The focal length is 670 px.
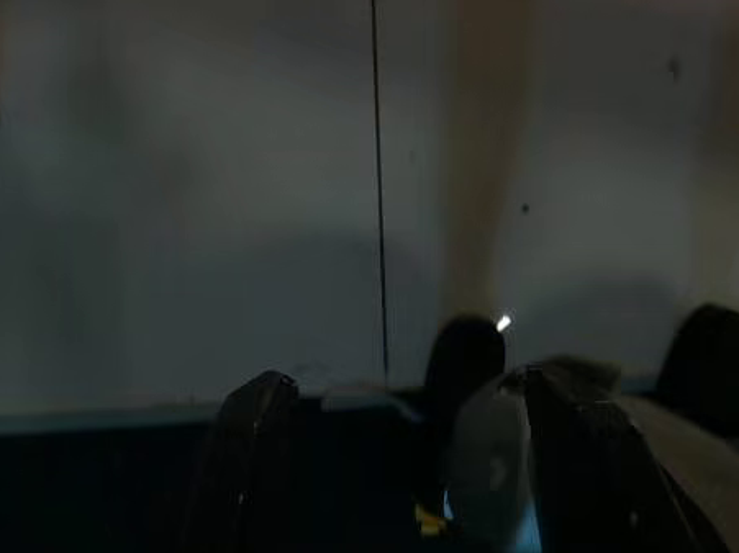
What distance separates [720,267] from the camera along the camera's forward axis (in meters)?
0.63

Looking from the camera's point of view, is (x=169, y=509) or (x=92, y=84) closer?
(x=169, y=509)

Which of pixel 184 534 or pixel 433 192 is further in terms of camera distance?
pixel 433 192

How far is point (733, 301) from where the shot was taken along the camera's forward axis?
0.63 metres

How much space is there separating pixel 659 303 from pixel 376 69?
0.34 metres

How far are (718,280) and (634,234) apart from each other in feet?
0.31

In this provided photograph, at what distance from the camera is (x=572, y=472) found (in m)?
0.09

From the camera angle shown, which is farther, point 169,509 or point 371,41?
point 371,41

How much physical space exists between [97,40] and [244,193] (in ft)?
0.60

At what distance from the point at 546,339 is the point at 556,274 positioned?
0.06m

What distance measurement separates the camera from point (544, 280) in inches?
24.48

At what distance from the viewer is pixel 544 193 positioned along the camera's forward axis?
0.61 m

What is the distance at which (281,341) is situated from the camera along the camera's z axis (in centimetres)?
61.6

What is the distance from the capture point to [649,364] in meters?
0.63

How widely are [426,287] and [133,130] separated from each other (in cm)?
29.8

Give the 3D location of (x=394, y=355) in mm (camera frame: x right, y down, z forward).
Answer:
(23, 74, 622)

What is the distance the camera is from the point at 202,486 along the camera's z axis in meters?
0.07

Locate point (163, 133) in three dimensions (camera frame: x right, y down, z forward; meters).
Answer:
(-0.183, -0.127, 0.597)

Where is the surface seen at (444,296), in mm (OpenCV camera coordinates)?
(70, 19, 620)

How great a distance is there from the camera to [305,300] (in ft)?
2.02

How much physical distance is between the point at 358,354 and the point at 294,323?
66mm
